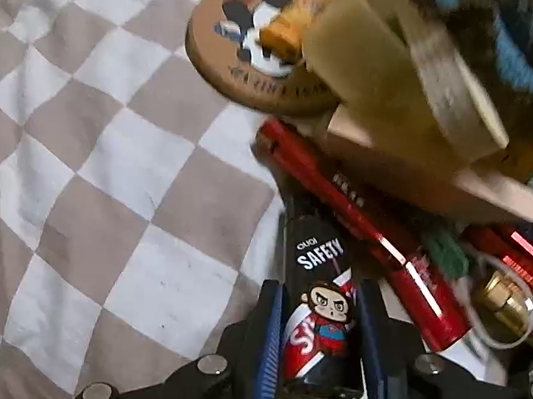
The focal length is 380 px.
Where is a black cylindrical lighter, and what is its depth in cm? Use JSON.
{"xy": [322, 367], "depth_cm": 9.9}
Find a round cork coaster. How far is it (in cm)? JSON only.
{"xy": [225, 51], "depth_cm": 17.0}
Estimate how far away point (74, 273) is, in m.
0.119
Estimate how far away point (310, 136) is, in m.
0.159
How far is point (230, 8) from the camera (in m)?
0.181
